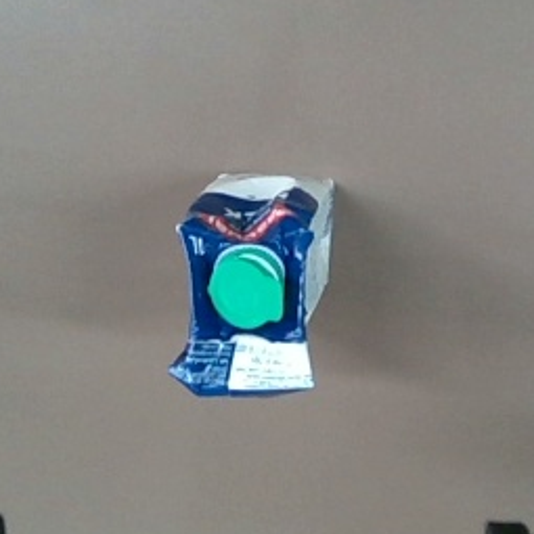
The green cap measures 3.3 centimeters across.
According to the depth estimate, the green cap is 33.3 centimeters from the camera.
